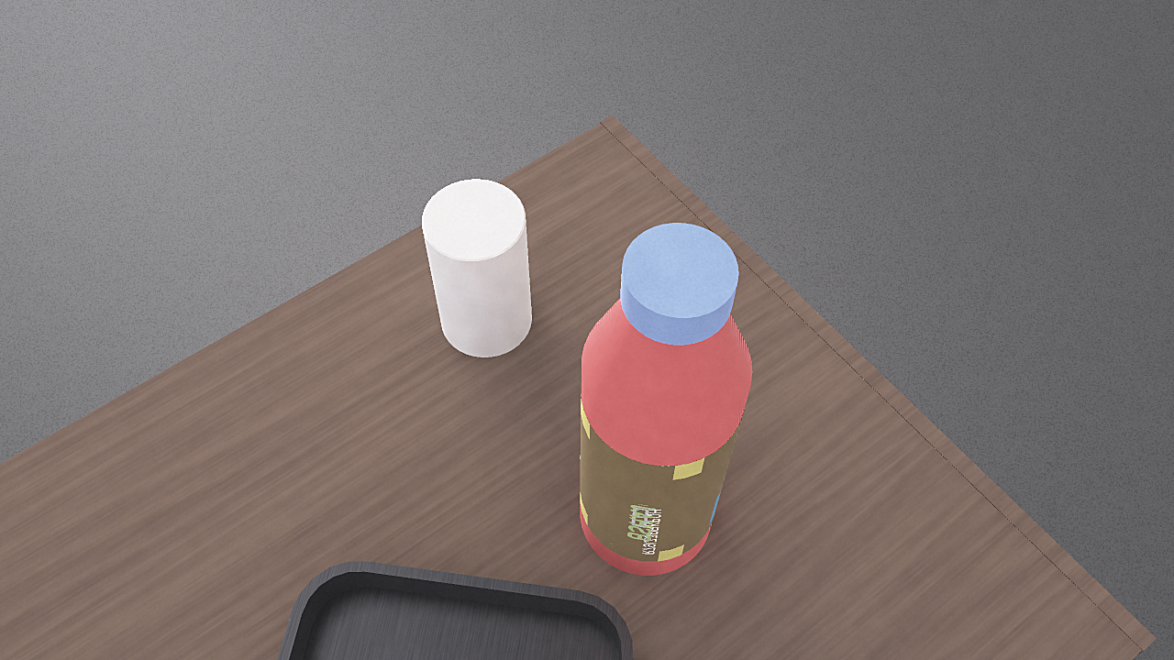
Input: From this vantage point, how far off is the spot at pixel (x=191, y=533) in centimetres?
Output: 40.9
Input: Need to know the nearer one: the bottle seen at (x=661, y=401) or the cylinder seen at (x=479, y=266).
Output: bottle
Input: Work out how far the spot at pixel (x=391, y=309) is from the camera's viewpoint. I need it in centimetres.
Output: 46.3
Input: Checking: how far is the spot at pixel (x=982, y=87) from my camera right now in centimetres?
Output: 155.8
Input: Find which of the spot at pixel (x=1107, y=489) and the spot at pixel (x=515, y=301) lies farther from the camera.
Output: spot at pixel (x=1107, y=489)
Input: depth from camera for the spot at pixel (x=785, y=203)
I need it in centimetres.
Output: 144.1
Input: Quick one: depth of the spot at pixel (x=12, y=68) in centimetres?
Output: 156.1
